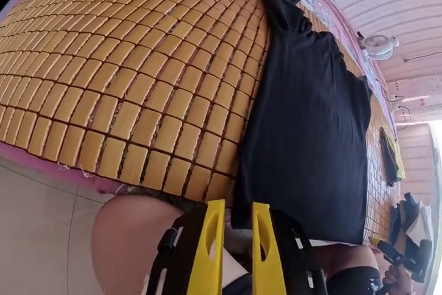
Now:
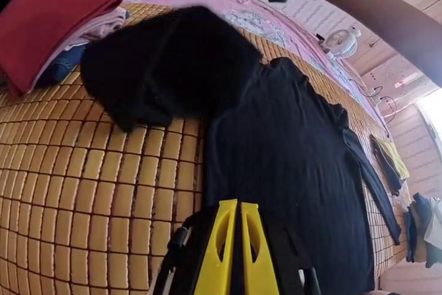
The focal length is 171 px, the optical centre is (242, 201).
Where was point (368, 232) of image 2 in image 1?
[365, 196]
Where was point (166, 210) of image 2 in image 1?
[234, 81]
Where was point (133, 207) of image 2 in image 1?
[208, 68]
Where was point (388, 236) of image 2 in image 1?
[378, 214]
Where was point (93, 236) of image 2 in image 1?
[167, 73]
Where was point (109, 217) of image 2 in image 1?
[186, 66]
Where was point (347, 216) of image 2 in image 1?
[352, 167]
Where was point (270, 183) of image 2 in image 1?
[306, 105]
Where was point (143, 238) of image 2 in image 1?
[211, 91]
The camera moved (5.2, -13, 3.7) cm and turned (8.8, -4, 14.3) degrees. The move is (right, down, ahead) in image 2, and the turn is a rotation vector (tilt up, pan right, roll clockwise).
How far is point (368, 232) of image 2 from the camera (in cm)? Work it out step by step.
Match in image 1: (365, 196)
Lens distortion: too large to triangulate
Depth by eye ~ 36.5 cm
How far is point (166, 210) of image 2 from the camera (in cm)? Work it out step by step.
Match in image 1: (234, 81)
Lens distortion: too large to triangulate
Depth by eye ~ 17.9 cm
